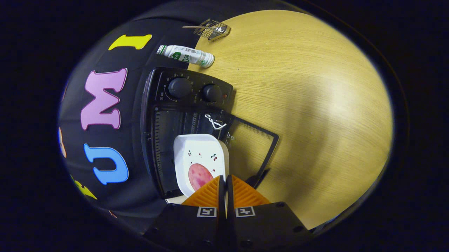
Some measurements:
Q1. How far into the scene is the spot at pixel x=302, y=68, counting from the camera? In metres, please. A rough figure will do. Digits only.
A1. 0.15

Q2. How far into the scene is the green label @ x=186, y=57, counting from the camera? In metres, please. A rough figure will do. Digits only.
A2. 0.26

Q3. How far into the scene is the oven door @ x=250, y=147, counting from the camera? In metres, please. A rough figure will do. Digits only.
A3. 0.26

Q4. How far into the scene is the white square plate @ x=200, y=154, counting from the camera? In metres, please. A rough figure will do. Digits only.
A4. 0.20

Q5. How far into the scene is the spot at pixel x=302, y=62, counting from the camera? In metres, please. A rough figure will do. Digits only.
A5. 0.15

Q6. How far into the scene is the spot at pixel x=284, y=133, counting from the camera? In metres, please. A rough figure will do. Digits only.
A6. 0.20

